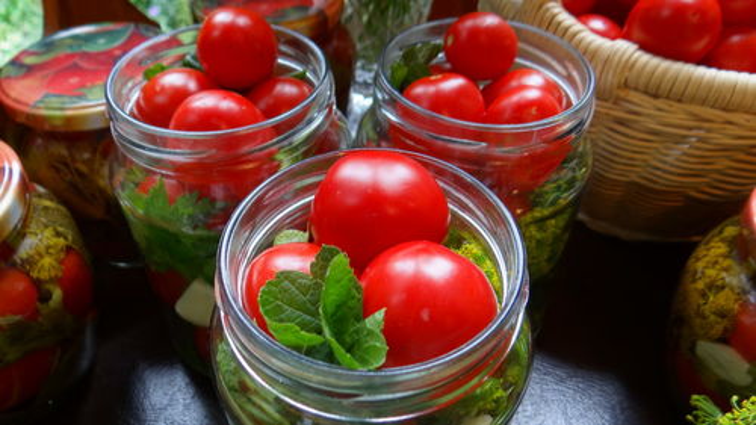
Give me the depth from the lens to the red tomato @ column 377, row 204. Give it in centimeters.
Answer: 32.8 cm
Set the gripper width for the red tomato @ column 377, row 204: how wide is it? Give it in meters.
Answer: 0.042 m
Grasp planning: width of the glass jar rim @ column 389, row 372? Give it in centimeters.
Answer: 8.9 cm
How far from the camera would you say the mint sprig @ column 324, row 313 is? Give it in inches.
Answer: 12.0 in
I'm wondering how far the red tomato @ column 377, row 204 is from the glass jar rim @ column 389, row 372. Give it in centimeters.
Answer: 6.0 cm
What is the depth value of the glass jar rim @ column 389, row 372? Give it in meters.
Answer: 0.289 m
